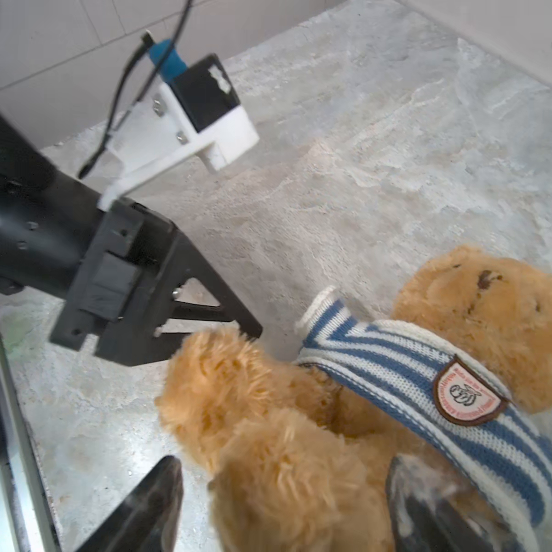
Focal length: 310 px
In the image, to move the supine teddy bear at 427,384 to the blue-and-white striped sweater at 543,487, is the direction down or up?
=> down
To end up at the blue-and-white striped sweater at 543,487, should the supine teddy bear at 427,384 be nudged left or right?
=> right
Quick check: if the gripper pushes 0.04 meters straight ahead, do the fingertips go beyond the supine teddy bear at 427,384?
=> nope
